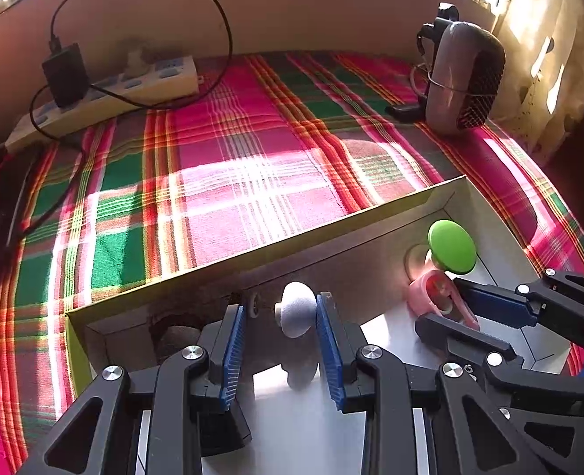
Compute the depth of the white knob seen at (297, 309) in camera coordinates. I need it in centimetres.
11.2 cm
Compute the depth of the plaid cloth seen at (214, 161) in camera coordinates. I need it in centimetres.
19.2 cm
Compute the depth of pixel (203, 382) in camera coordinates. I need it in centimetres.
6.9 cm
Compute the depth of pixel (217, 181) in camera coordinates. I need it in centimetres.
18.0 cm
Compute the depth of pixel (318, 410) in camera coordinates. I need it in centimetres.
10.8 cm
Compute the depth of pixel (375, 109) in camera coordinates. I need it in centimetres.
26.9 cm
